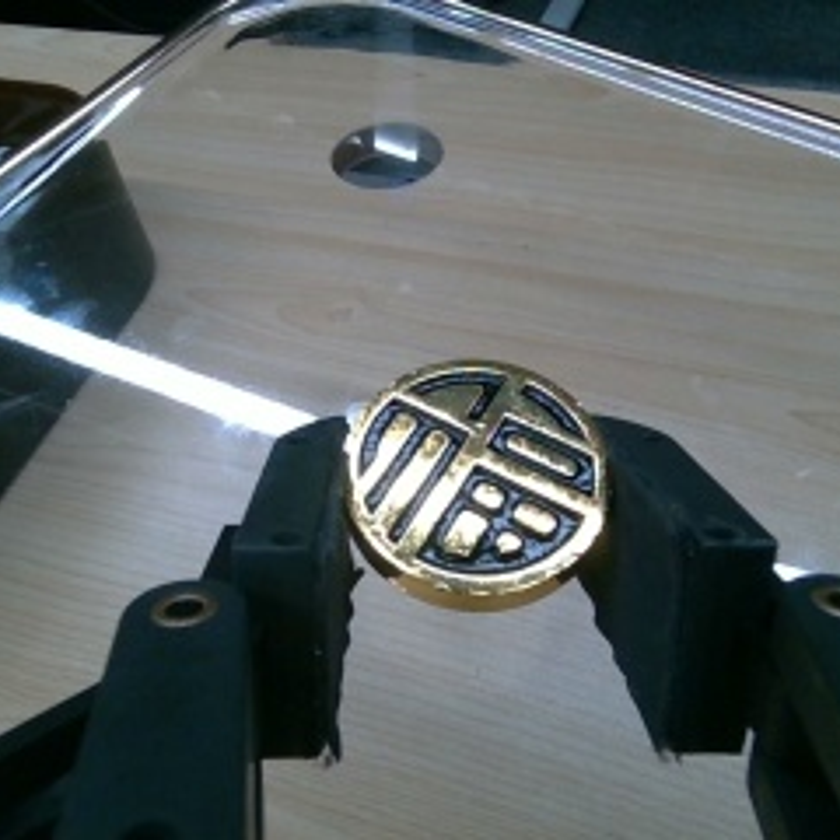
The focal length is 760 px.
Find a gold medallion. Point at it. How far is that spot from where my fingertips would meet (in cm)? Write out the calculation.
Where the fingertips would meet: at (461, 464), depth ~ 11.2 cm
Gold medallion: at (477, 495), depth ~ 8.3 cm
Ahead = object depth - fingertip depth = 8.3 - 11.2 = -2.9 cm
Right of the fingertips ~ 0.0 cm
Down from the fingertips ~ 0.2 cm
Straight-line distance = sqrt(ahead**2 + right**2 + down**2) = sqrt((-2.9)**2 + 0.0**2 + 0.2**2) = 2.9 cm
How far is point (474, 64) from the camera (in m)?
0.380
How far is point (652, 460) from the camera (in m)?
0.085
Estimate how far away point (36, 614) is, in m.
0.220
